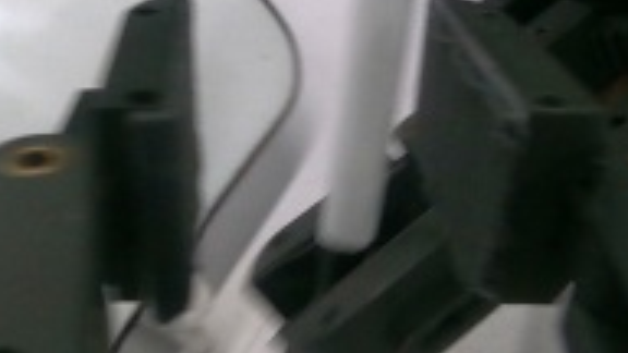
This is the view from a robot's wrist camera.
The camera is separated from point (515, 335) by 25.0 centimetres.
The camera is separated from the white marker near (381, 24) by 11.8 centimetres.
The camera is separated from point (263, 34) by 26.9 centimetres.
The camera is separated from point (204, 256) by 25.8 centimetres.
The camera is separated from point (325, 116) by 31.0 centimetres.
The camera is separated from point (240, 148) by 24.8 centimetres.
